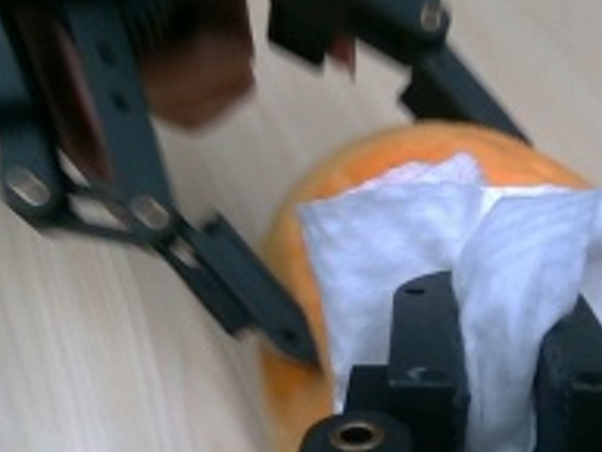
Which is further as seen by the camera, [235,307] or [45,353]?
[45,353]

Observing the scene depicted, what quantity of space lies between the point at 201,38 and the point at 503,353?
137 mm

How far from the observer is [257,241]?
298 millimetres

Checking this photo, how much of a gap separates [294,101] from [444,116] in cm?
19.8

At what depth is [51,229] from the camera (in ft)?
0.471

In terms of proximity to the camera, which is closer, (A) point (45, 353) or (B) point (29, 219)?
(B) point (29, 219)

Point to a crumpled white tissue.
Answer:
(488, 244)

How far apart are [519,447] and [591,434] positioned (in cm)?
1.3

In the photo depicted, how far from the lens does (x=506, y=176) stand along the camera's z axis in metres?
0.133

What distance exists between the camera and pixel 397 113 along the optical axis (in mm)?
349

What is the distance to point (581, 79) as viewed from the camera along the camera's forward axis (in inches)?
14.42

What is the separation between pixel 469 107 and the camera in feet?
0.519

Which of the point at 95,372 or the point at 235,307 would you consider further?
the point at 95,372

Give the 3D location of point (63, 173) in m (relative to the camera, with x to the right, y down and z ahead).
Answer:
(-0.045, -0.010, 0.144)

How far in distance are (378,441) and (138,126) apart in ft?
0.327

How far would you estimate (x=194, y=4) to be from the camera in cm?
18.3

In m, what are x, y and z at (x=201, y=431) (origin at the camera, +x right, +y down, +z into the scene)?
(-0.034, 0.073, 0.243)

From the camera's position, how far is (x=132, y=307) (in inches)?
10.96
